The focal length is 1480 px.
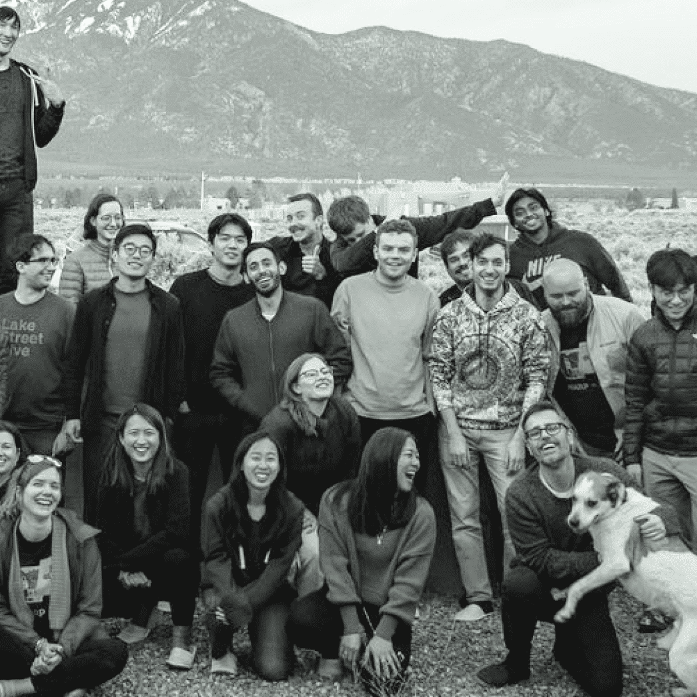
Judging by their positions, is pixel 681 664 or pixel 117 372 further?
pixel 117 372

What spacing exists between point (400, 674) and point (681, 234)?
4067cm

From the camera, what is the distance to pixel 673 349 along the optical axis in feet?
25.0

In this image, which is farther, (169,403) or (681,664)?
(169,403)

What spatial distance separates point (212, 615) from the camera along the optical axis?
7150mm

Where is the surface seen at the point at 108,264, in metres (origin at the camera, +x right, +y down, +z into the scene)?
(-1.46, -0.51, 9.00)

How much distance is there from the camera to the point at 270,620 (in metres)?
7.18

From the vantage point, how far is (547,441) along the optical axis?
6955 mm

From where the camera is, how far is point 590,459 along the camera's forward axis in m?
7.11

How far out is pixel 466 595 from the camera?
8377 mm

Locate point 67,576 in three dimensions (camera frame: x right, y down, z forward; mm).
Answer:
(-1300, 1056, 6840)

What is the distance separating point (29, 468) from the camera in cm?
686

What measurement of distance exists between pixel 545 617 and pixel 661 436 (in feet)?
4.10

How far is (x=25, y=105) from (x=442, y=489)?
3.65 m

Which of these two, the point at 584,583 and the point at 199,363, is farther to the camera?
the point at 199,363

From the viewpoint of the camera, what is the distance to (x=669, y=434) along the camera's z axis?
25.3ft

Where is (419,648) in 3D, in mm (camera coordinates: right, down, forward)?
(372, 1562, 7698)

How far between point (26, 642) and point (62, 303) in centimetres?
234

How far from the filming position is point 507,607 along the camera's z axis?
23.0 feet

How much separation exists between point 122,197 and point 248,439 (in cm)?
6707

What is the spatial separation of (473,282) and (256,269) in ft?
3.88
